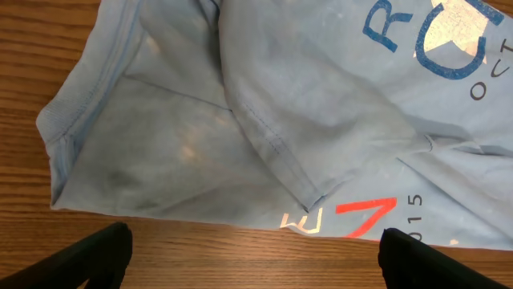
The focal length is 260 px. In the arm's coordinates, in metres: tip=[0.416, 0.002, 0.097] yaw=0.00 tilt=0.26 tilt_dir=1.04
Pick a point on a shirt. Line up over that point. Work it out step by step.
Shirt: at (241, 120)
Spot straight below the gripper: (237, 157)
Error right in the picture ≈ 0.003 m
Error up in the picture ≈ 0.028 m
Picture right, in the arm's axes = (cos(yaw), sin(yaw)) = (cos(0.00), sin(0.00)) = (1.000, 0.000)
Picture up, in the arm's axes = (-sin(yaw), cos(yaw)) = (0.000, 1.000)
Move = error right · picture right + error up · picture up = 0.003 · (1.000, 0.000) + 0.028 · (0.000, 1.000) = (0.003, 0.028) m
Target = tip + move = (0.416, 0.002) + (0.003, 0.028) = (0.419, 0.030) m
Length of the move = √(0.003² + 0.028²) = 0.028 m
Lined up already (within 0.02 m)? 0.028 ≥ 0.02, so no
